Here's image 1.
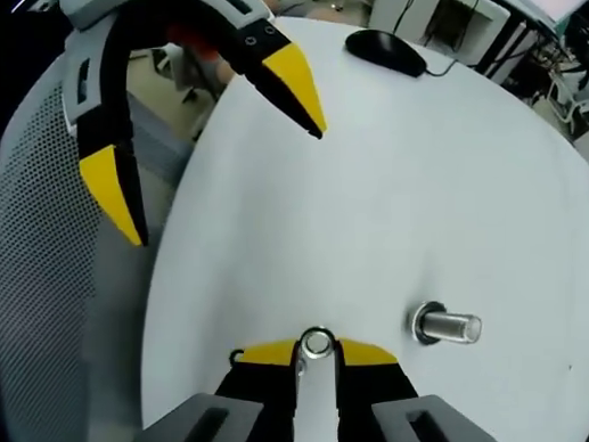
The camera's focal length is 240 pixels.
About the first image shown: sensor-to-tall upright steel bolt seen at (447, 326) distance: 12.1 centimetres
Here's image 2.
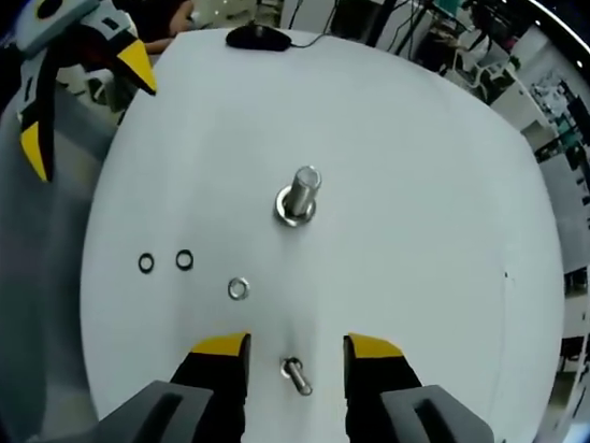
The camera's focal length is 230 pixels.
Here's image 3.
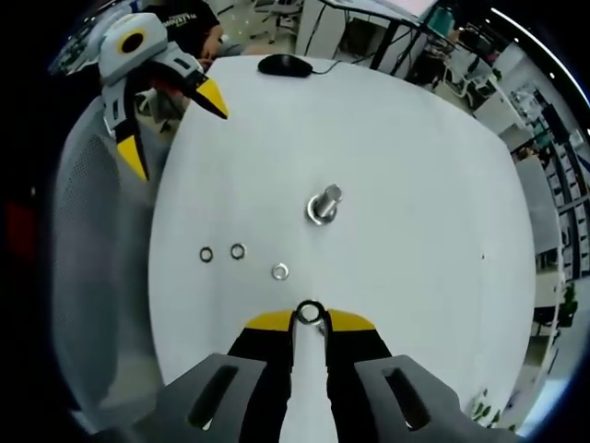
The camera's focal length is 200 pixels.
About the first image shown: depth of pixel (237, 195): 19.8 centimetres
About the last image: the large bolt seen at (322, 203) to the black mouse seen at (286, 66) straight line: 31.4 centimetres
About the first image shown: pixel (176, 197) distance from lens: 19.8 centimetres
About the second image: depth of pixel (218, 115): 24.2 centimetres
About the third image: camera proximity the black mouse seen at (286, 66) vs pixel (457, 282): Pixel (457, 282)
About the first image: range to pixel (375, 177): 20.3 centimetres
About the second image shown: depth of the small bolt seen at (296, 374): 14.5 centimetres
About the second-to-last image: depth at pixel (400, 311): 20.5 centimetres
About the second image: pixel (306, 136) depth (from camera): 25.0 centimetres
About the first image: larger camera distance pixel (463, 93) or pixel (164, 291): Pixel (463, 93)
